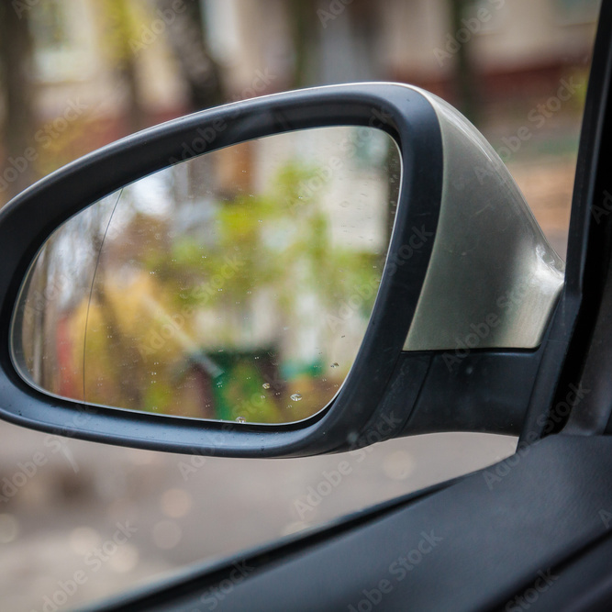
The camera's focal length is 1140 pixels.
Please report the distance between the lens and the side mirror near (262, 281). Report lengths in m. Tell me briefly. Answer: The range from the camera to the side mirror near (262, 281) is 0.478 metres.
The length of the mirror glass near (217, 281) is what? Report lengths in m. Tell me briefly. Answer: The overall length of the mirror glass near (217, 281) works out to 0.175 metres.
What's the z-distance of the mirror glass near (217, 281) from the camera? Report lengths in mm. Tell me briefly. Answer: Along the camera's viewing axis, the mirror glass near (217, 281) is 477 millimetres out.
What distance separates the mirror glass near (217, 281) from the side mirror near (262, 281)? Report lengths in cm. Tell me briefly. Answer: The distance from the mirror glass near (217, 281) to the side mirror near (262, 281) is 1.9 centimetres.
